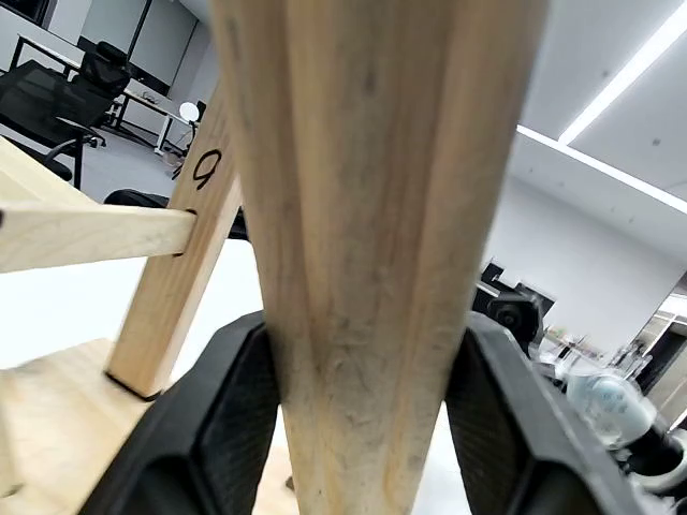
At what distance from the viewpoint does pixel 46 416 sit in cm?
18.7

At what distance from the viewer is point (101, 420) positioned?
0.202 m

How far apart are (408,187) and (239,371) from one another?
0.048 m

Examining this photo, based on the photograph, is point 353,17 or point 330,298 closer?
point 353,17

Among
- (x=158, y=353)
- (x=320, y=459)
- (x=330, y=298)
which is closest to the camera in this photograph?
(x=330, y=298)

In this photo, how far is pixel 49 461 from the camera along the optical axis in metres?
0.167

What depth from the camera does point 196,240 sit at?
215mm

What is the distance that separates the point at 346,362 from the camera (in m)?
0.072

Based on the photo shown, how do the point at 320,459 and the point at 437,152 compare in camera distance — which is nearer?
the point at 437,152

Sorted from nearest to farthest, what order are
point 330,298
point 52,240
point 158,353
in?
point 330,298 → point 52,240 → point 158,353

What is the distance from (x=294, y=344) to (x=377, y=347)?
0.062ft

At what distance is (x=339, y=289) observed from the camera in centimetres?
6.3

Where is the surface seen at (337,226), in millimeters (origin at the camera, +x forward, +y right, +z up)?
(58, -3, 10)

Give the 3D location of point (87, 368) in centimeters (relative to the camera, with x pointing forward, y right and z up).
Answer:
(23.3, -19.1, -6.2)

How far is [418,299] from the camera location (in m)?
0.063

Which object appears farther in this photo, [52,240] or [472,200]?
[52,240]

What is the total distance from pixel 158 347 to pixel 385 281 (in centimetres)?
22.3

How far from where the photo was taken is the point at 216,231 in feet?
0.705

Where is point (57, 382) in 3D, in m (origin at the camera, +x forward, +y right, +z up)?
(0.211, -0.193, -0.066)

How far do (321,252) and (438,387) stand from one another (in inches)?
1.66

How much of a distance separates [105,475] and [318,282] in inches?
1.76

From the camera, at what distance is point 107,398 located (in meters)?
0.218
